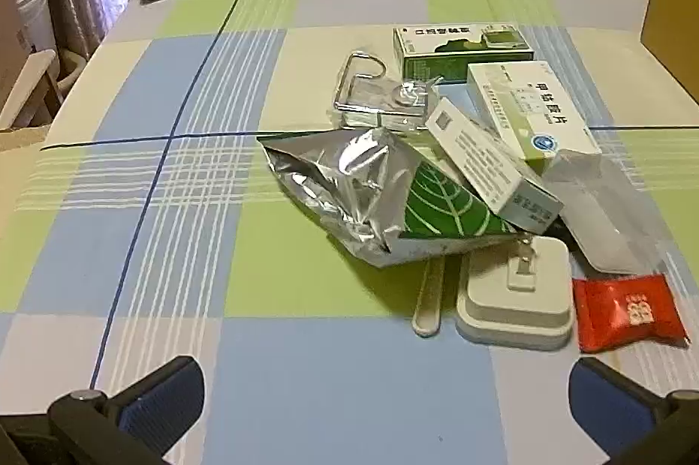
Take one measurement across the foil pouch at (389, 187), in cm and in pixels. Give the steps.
True size ≈ 6.8 cm
Edge pixels: (344, 247), (418, 151)
Size in the image = √((418 − 344)² + (247 − 151)²) = 121 px
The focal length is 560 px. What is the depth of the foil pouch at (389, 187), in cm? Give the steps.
Distance from the camera = focal length × true size ÷ size in the image = 560 × 6.8 ÷ 121 = 31.5 cm
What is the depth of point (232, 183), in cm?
38.8
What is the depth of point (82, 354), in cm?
28.8
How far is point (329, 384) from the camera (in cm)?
28.2
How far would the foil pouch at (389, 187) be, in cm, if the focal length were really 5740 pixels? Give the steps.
Distance from the camera = focal length × true size ÷ size in the image = 5740 × 6.8 ÷ 121 = 322.6 cm
